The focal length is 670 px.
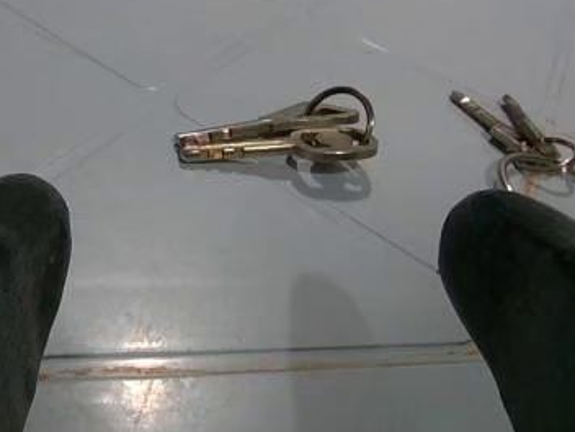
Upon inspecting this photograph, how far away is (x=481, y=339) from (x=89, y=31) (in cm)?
18.3

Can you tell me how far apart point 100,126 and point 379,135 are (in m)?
0.089

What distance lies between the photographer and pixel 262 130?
0.652ft

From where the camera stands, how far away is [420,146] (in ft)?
0.716

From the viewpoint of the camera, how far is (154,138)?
7.40 inches

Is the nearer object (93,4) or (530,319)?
(530,319)

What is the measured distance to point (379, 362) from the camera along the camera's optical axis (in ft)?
0.476

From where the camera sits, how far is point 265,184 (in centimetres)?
18.4

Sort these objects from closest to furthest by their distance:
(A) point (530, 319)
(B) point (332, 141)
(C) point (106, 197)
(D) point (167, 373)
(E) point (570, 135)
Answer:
1. (A) point (530, 319)
2. (D) point (167, 373)
3. (C) point (106, 197)
4. (B) point (332, 141)
5. (E) point (570, 135)

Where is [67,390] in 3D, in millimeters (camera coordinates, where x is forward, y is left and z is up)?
(120, 40, -31)

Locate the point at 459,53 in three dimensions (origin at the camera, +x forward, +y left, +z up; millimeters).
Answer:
(288, -73, 70)

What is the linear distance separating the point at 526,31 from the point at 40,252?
29.9cm

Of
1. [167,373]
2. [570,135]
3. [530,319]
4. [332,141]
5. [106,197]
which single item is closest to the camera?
[530,319]

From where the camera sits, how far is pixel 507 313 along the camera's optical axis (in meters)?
0.092

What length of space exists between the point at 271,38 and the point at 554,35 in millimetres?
155

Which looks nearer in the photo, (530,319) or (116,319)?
(530,319)

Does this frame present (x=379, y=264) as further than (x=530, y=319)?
Yes

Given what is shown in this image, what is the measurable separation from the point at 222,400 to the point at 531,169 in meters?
0.139

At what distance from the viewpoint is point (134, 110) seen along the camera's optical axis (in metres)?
0.197

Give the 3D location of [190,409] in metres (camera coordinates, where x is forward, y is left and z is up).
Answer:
(0.124, 0.018, -0.035)

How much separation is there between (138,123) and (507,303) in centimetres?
12.9

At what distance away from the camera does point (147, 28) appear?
243mm

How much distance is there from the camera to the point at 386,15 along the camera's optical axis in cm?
30.7
